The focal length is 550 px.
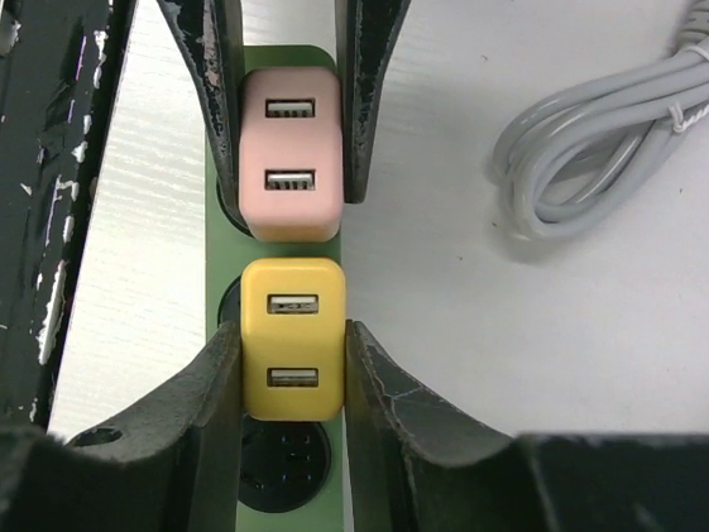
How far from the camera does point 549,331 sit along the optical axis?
246 mm

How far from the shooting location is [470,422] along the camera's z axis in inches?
3.22

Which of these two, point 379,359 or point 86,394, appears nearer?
point 379,359

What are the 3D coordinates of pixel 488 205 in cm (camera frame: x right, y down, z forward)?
(5.7, -2.6, 24.2)

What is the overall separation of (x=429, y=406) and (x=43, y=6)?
23.9 centimetres

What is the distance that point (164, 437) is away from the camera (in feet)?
0.23

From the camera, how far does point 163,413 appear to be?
81 mm

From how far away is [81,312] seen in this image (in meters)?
0.23

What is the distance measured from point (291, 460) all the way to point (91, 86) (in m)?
0.18

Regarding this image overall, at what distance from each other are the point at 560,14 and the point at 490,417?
0.17m

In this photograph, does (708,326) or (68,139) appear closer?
(68,139)

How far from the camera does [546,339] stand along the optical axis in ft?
0.81

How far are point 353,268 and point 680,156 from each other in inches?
5.80

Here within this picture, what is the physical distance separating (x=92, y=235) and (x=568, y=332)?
8.35 inches

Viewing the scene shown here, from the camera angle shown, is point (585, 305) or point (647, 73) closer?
point (647, 73)

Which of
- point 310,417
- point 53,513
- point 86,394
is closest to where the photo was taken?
point 53,513

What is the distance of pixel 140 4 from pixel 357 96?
0.15m

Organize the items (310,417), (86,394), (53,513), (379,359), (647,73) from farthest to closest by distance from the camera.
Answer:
(86,394) > (647,73) > (310,417) > (379,359) > (53,513)

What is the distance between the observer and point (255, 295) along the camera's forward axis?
12.8 cm

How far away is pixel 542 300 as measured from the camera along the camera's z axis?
0.24 meters

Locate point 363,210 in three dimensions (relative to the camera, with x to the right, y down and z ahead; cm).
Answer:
(0.3, -2.4, 23.8)

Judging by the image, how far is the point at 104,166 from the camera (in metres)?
0.23

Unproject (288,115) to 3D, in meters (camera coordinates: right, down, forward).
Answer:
(-0.017, -0.037, 0.134)
